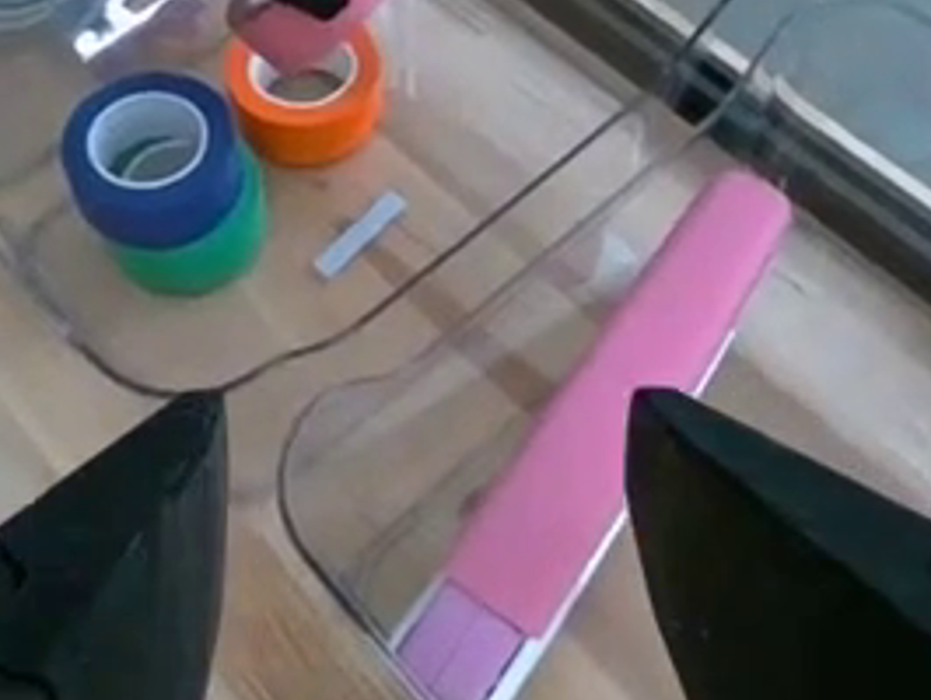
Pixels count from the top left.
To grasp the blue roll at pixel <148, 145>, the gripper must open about 6 cm.
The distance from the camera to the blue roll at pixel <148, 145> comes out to 41 cm.
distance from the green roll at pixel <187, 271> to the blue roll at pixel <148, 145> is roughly 5 cm
